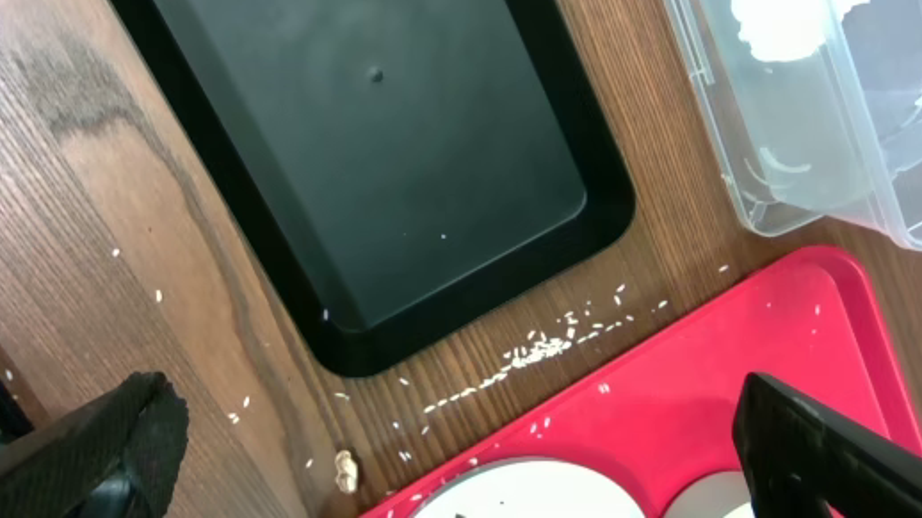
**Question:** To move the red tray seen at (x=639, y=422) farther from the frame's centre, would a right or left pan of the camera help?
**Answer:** left

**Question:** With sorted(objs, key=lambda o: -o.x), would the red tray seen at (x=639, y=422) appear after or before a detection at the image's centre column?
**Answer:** before

